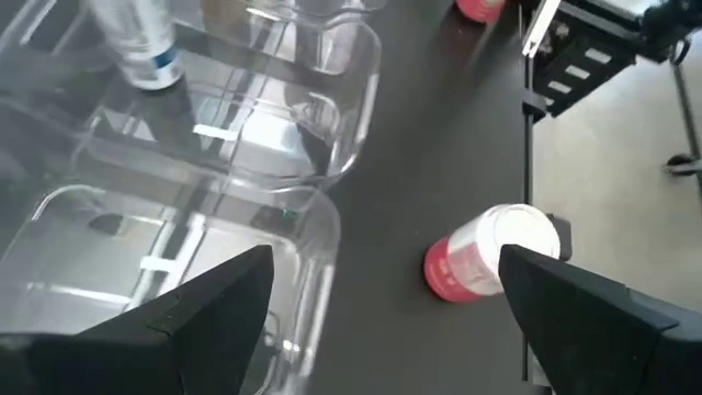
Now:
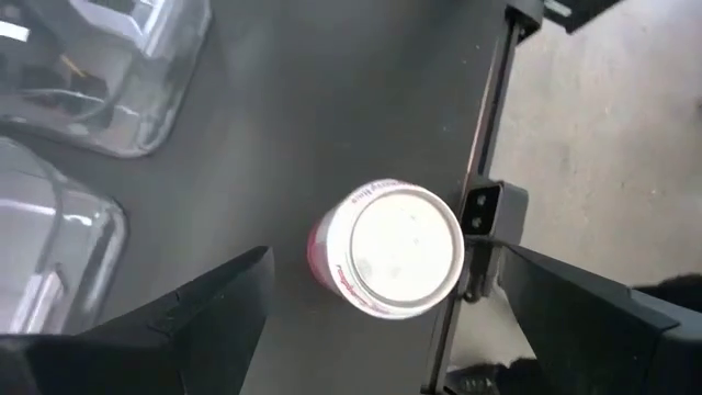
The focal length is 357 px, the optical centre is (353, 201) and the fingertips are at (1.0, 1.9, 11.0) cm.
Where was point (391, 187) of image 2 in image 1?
[507, 207]
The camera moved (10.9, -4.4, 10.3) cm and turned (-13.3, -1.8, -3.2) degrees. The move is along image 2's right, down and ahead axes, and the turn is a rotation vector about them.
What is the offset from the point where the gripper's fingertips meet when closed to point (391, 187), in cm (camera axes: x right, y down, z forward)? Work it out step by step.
In image 1: (507, 207)
Lens distortion: small
With the camera's turn undone = (507, 207) rotated by (13.3, 1.8, 3.2) degrees = (526, 132)
Shift in x = 526 − 391 = 135 px
Pixels from centre = 526 − 353 = 173 px
Depth = (focal length × move right − pixels from centre × move ahead) ÷ shift = (357 × 10.9 − 173 × 10.3) ÷ 135 = (3891.3 − 1781.9) ÷ 135 = 2109.4 ÷ 135 = 15.6 cm
Right of the camera = (x − centre x) × depth ÷ focal length = (391 − 353) × 15.6 ÷ 357 = 1.7 cm
Down from the camera = (y − centre y) × depth ÷ focal length = (187 − 201) × 15.6 ÷ 357 = -0.6 cm
Offset = (right, down, depth) − fingertips = (1.7, -0.6, 15.6) − (1.0, 1.9, 11.0) = (0.7, -2.5, 4.6) cm
Between the fingers? no
